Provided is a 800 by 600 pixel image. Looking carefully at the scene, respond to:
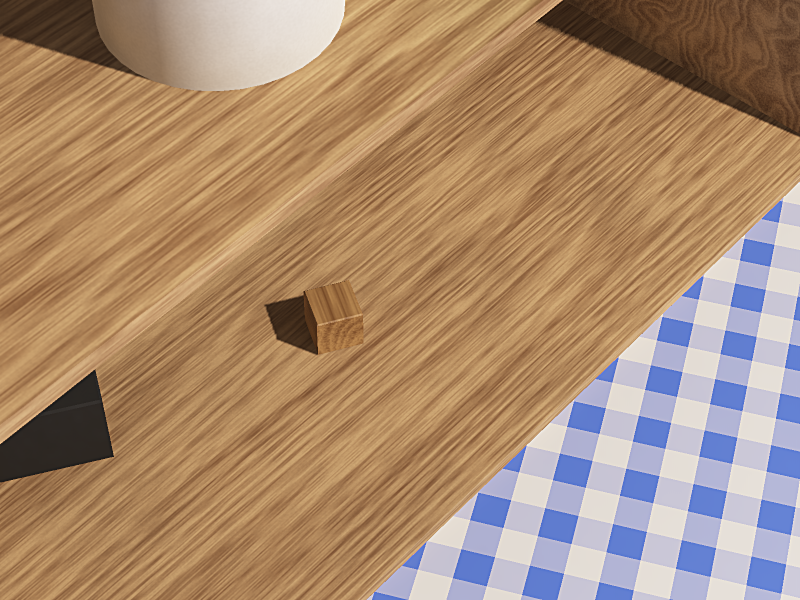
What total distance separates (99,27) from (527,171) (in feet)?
0.965

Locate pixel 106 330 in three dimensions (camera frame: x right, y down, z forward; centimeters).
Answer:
(-6.5, 0.7, 39.7)

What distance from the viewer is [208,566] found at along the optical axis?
0.602 m

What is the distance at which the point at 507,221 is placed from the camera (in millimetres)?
702

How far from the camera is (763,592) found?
603 millimetres

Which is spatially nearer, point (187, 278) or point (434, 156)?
point (187, 278)

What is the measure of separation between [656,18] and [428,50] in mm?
318

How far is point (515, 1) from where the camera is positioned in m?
0.468

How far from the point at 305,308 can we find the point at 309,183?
9.36 inches

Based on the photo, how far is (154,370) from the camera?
65.4cm

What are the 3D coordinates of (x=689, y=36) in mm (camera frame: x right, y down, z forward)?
(120, -110, 745)

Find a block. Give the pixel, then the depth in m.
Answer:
(333,317), 0.648 m

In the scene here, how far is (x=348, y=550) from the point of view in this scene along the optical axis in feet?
1.987

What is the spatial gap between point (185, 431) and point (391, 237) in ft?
0.387

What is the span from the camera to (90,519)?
2.012 ft

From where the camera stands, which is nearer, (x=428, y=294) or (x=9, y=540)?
(x=9, y=540)

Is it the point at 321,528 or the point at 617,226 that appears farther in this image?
the point at 617,226

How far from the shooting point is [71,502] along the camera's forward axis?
0.618 metres
